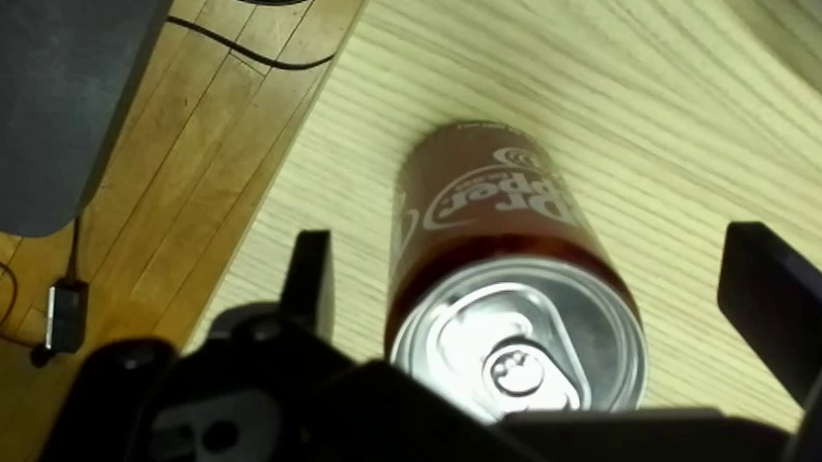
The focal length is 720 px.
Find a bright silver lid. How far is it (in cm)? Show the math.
Pixel: (519, 340)
Opposite edges: (392, 348), (639, 326)
Size in the image = sqrt((639 - 392)^2 + (348 - 326)^2) = 248 px
Physical size ≈ 5.1 cm
Depth = focal length * physical size / size in the image = 720 * 5.1 / 248 = 14.8 cm
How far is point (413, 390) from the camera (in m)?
0.091
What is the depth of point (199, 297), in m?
1.106
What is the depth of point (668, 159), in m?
0.243
